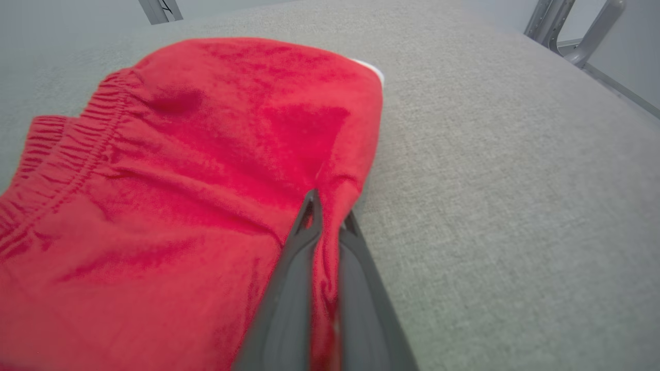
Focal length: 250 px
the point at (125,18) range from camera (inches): 20.7
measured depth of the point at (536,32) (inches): 30.8
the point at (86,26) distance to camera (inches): 20.2
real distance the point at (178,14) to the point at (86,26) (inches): 7.6
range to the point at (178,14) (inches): 21.8
